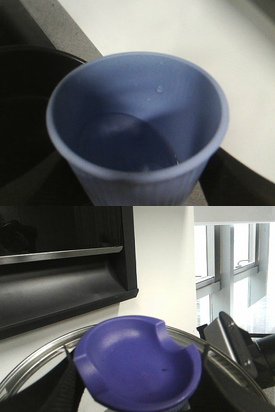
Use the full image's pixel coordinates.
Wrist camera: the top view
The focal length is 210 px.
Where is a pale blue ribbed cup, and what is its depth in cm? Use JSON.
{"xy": [138, 125], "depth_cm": 14.5}
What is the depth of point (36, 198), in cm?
7.1
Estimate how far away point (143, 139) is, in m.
0.14
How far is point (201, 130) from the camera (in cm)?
10.7
